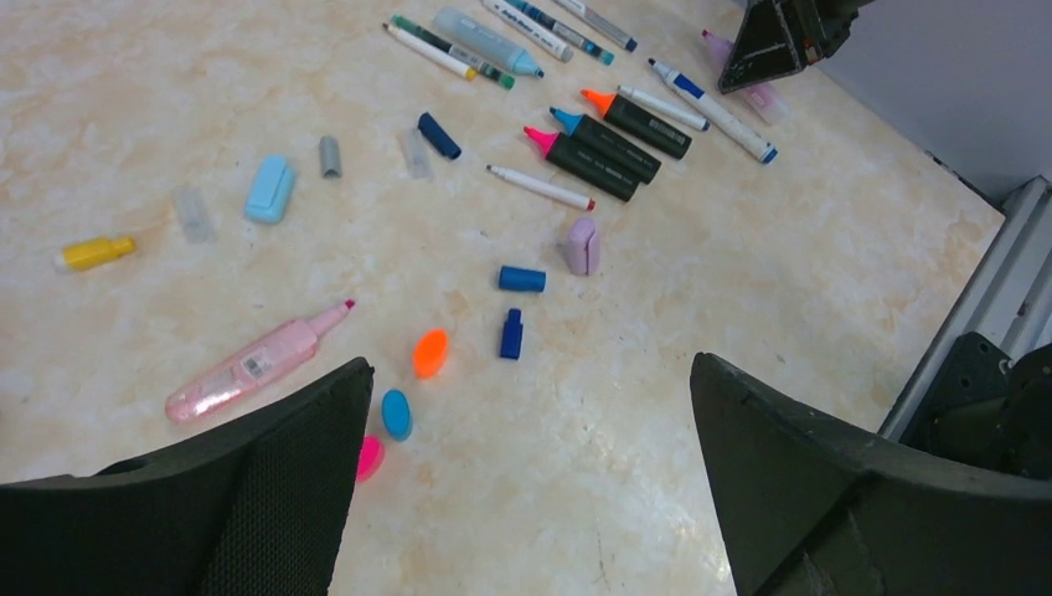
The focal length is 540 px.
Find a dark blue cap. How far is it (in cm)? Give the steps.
Location: (428, 127)
Edges: (419, 117), (455, 158)
Span in pixels = √((455 - 419)² + (158 - 117)²) = 55 px
Real span ≈ 4.3 cm
Distance = focal length · real span / span in pixels = 540 · 4.3 / 55 = 42.2 cm
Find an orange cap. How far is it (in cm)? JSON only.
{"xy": [428, 356], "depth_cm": 32.0}
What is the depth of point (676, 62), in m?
0.491
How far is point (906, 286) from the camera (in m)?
0.440
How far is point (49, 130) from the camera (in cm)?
36.2
